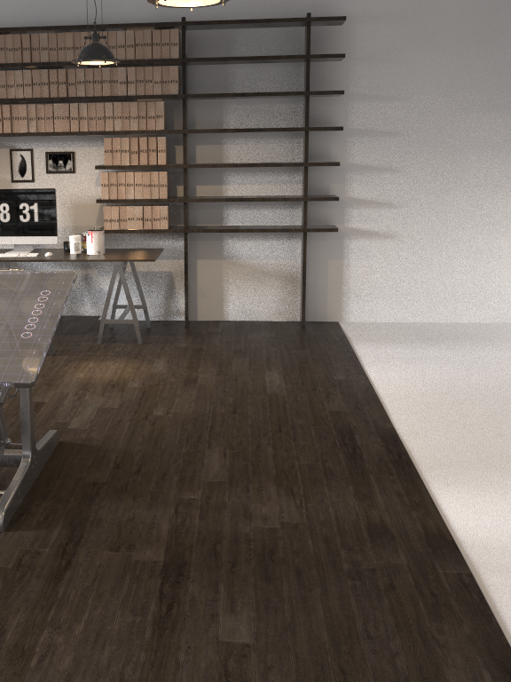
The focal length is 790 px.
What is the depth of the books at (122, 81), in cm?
633.6
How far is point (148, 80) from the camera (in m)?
6.284
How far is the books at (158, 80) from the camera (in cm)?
630.4
